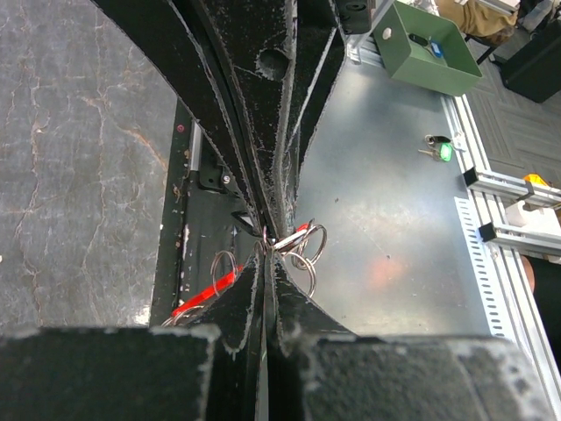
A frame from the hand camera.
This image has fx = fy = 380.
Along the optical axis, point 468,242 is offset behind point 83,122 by 0.186 m.
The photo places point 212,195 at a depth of 0.486 m.
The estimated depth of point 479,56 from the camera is 1.701 m.
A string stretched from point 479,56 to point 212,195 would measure 1.695 m.
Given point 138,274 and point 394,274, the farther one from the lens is point 394,274.
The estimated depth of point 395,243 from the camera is 0.577 m.
